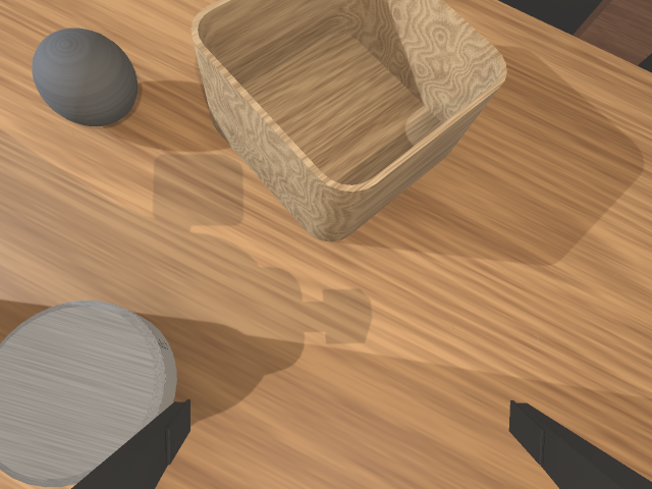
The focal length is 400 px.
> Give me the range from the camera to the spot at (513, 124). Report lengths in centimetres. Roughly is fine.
32 cm
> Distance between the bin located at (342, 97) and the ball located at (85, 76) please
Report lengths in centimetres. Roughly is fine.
17 cm
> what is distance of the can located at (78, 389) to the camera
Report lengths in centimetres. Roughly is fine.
19 cm
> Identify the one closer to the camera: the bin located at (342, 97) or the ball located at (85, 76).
the ball
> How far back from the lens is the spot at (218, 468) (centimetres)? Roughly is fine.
22 cm
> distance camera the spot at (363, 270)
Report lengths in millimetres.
265 mm
